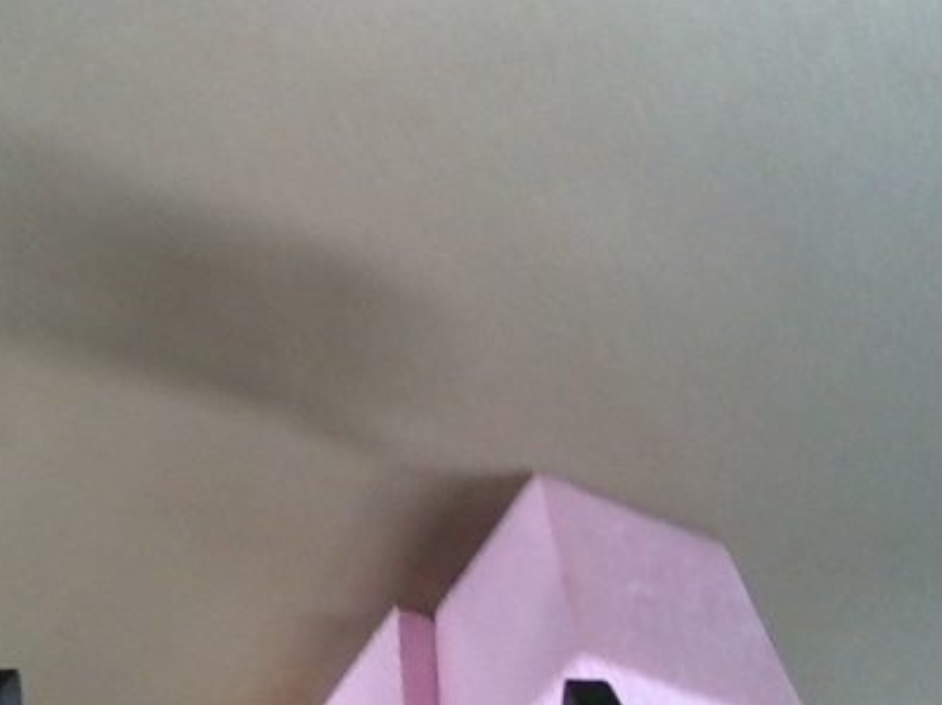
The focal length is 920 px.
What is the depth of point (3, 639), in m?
0.273
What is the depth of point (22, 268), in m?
0.208
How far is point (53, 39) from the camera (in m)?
0.181
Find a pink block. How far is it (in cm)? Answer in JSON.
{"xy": [583, 590], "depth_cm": 20.1}
